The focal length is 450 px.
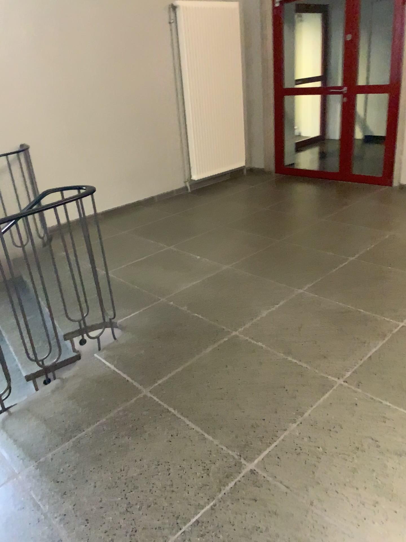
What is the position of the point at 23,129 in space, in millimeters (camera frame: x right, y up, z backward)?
(-1689, 1282, -4250)

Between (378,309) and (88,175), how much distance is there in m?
3.34

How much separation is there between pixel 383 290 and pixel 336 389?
1.09m

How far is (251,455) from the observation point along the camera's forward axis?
1.84m

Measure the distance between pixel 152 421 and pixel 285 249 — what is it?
6.92 feet

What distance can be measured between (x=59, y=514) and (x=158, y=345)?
1.11 meters

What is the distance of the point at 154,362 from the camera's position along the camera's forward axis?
8.18 ft

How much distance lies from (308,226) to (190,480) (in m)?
2.96

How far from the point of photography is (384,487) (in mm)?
1649

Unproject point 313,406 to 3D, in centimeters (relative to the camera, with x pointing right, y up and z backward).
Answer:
(51, -65, -206)

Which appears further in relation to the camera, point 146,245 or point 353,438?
point 146,245

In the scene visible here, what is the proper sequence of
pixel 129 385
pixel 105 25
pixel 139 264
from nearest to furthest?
pixel 129 385 < pixel 139 264 < pixel 105 25

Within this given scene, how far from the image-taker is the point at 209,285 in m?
3.27

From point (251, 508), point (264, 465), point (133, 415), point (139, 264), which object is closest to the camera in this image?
point (251, 508)

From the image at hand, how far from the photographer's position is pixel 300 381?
2.23 m

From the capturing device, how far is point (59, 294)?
2.50m

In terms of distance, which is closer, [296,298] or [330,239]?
[296,298]

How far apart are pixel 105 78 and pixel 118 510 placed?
13.9 ft

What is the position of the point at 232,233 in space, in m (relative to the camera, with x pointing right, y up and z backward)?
(0.29, 0.30, -4.24)

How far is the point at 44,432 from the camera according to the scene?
6.77 ft

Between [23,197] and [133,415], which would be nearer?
[133,415]

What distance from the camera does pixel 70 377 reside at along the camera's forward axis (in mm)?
2428

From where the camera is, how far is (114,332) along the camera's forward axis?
2.80 m
